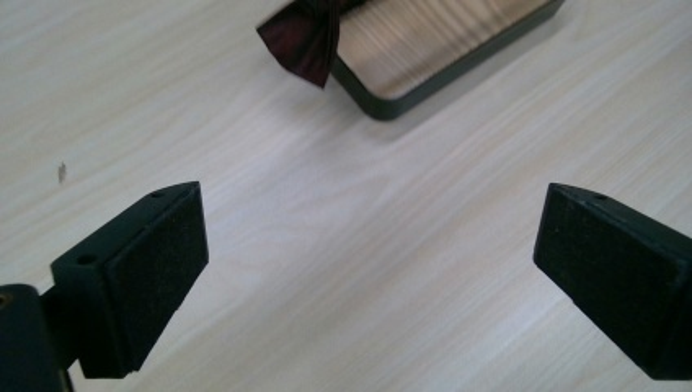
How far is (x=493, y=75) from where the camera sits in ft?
0.919

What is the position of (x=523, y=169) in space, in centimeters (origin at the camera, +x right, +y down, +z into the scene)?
(12.8, -2.0, 25.5)

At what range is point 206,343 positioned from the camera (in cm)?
21.9

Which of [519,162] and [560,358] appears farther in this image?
[519,162]

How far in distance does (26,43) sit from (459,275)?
0.391 meters

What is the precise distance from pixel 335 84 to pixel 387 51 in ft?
0.158

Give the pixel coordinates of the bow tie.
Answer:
(301, 36)

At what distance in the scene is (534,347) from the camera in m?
0.217

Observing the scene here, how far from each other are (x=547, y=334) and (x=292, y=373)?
159 mm

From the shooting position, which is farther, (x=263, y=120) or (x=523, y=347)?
(x=263, y=120)

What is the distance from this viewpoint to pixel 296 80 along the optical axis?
0.280m

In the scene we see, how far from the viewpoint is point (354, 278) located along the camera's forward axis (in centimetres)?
23.1

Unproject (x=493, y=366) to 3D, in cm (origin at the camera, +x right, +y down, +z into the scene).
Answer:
(8.9, 10.3, 21.4)

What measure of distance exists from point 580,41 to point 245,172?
29.0cm

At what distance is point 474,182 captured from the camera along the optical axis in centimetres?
25.2

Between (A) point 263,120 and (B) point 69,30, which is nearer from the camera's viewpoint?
(A) point 263,120

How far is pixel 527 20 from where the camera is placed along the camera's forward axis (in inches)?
10.56

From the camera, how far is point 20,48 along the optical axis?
0.294 meters
